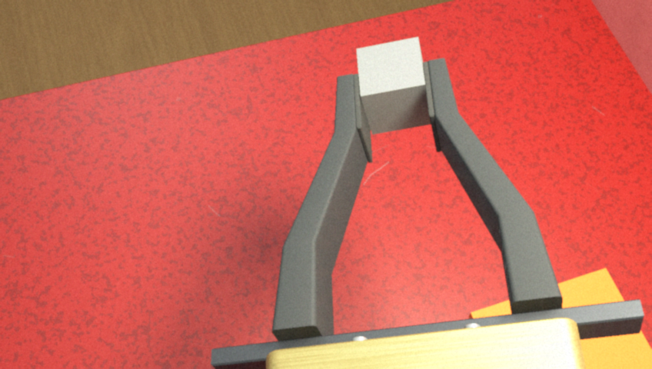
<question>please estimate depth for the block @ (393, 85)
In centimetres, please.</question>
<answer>29.0</answer>
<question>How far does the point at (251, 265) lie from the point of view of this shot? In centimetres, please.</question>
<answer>43.1</answer>
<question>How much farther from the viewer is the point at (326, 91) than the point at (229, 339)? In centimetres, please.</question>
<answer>8.2</answer>
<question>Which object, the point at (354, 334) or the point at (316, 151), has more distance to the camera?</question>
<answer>point at (316, 151)</answer>
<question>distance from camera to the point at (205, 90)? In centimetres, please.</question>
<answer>48.7</answer>
